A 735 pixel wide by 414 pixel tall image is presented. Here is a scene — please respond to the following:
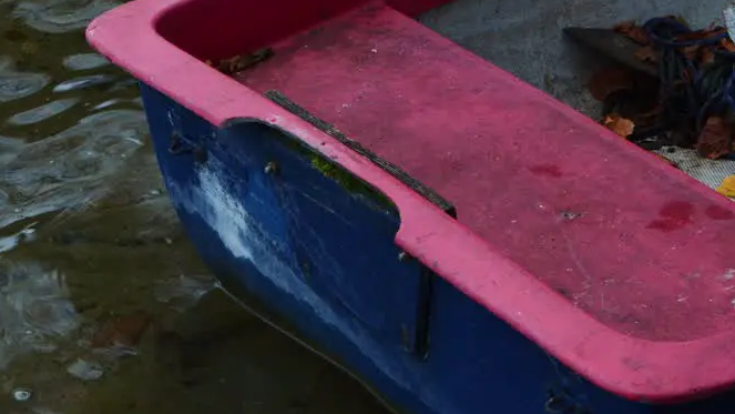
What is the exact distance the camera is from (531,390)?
269 centimetres

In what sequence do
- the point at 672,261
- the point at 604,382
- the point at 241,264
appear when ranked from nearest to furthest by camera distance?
the point at 604,382, the point at 672,261, the point at 241,264

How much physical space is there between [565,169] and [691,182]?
0.24 metres

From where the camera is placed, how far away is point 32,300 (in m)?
3.78

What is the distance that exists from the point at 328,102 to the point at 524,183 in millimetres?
498

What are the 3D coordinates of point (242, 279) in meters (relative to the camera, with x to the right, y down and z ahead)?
(-0.26, 0.15, 3.50)

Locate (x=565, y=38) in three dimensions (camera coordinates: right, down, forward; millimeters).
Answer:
(477, -406, 3973)

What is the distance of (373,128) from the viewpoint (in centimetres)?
333

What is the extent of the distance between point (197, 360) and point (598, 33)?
1.22 m

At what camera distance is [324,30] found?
3.64 meters

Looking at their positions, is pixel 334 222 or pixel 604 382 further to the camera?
pixel 334 222

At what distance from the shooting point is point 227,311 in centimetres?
374

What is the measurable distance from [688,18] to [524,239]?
52.7 inches

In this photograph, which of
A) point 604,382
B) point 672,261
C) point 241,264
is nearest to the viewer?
point 604,382

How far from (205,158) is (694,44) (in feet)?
4.14

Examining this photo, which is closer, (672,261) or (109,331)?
(672,261)

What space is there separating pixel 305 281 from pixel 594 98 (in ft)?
3.59

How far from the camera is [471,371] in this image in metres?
2.83

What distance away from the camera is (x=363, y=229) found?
9.51ft

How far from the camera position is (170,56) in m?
3.24

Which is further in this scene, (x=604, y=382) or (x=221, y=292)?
(x=221, y=292)

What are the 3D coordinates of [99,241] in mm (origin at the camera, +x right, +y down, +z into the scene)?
(-631, 82, 3969)

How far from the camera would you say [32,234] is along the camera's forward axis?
400cm
